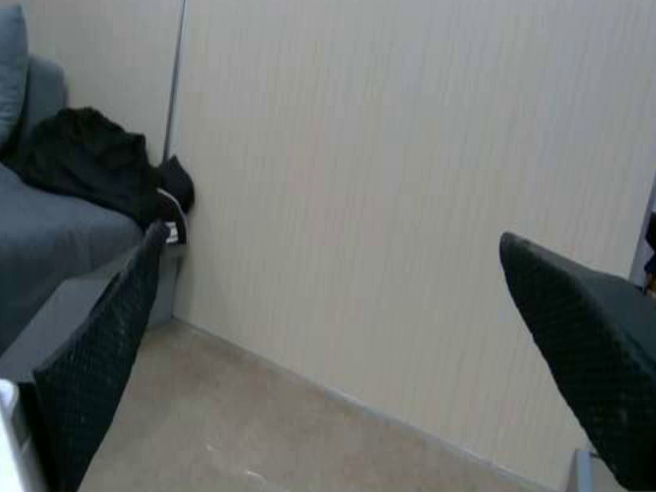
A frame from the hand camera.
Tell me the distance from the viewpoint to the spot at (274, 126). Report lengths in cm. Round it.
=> 113 cm
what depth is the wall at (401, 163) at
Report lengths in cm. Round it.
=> 106 cm
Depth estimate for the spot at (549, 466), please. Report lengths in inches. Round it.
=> 40 in
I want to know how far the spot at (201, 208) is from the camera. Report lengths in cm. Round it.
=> 121 cm
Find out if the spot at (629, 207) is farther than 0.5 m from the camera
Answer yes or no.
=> yes
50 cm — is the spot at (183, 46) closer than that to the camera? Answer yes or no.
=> no
